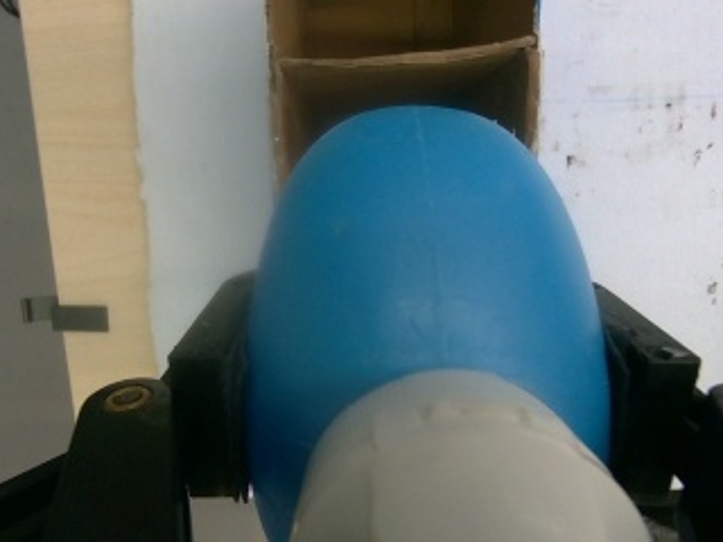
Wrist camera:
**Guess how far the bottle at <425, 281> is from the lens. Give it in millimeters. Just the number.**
73

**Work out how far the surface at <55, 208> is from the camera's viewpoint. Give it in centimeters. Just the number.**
36.9

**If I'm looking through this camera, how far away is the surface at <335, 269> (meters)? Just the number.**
0.076

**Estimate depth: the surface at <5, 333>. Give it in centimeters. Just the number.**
106.1

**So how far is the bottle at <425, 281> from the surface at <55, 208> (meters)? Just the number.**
0.386

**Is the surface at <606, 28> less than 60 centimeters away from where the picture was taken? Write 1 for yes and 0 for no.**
1

